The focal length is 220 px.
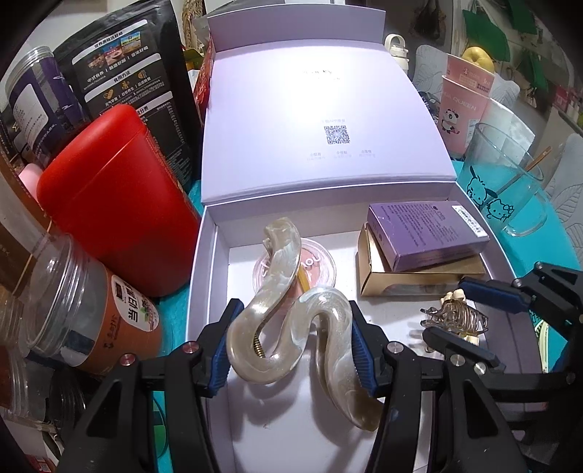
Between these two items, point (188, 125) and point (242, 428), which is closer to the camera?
point (242, 428)

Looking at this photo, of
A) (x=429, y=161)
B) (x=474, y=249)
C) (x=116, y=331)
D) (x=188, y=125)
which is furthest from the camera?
(x=188, y=125)

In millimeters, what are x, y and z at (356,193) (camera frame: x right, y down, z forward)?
(50, -40, 161)

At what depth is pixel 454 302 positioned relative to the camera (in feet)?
0.358

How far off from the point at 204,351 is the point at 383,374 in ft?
0.217

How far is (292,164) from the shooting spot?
0.516ft

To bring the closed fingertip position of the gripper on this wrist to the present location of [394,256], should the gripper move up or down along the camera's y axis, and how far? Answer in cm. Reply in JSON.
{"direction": "up", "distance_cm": 2.9}

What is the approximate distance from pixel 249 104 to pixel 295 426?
0.253 metres

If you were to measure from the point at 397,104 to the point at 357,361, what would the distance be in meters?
0.214

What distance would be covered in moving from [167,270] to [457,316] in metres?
0.209

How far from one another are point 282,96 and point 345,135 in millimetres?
69

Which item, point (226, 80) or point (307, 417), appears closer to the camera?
point (307, 417)

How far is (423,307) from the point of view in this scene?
14.9 cm

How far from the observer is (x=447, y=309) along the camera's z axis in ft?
0.360

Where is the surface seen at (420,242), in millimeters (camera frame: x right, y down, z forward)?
(80, -2, 121)

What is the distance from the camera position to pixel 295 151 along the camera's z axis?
159 mm

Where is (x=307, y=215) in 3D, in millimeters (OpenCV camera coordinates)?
(14, -24, 176)

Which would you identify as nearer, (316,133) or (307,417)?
(307,417)

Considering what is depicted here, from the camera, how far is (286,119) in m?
0.164

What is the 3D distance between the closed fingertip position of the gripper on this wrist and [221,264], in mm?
71

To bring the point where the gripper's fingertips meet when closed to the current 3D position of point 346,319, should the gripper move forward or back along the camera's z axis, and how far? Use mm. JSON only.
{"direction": "back", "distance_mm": 34}

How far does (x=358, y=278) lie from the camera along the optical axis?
17.0 cm

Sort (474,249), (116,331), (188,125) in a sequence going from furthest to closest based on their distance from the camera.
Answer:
(188,125) → (474,249) → (116,331)

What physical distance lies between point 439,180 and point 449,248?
73mm

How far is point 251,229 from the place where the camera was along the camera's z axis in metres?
0.181

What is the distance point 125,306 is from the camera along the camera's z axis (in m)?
0.113

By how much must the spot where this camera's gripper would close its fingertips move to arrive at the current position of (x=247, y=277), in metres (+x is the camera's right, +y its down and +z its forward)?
(-0.034, -0.009, 0.049)
